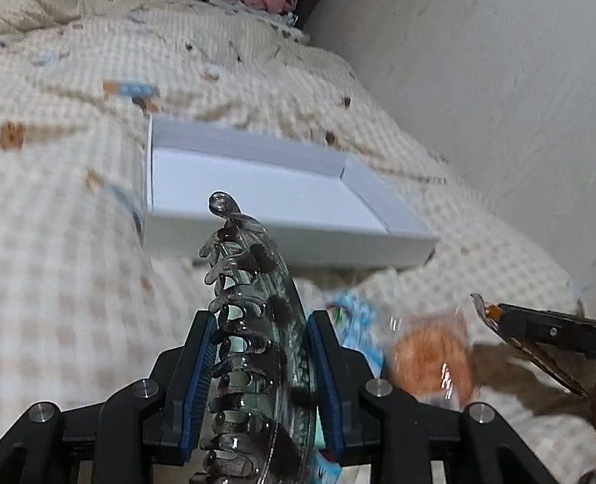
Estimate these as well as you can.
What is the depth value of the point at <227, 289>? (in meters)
0.116m
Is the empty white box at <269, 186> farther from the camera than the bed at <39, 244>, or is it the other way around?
the empty white box
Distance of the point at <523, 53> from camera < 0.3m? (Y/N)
N
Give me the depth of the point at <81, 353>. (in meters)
0.105m
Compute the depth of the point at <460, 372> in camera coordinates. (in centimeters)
21.0cm
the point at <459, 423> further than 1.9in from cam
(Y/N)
Y
